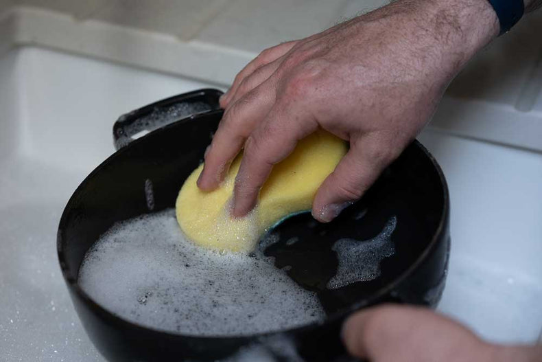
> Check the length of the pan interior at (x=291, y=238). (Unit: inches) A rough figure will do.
9 inches or so.
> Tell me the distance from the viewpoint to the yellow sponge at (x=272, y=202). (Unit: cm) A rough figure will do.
It's 62 centimetres away.
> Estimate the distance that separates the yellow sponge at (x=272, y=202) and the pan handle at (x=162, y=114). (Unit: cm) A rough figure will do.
The distance is about 11 centimetres.
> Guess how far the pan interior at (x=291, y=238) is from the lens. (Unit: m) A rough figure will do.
0.66 metres, roughly.
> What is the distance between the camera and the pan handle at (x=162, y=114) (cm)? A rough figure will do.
About 68 centimetres from the camera.
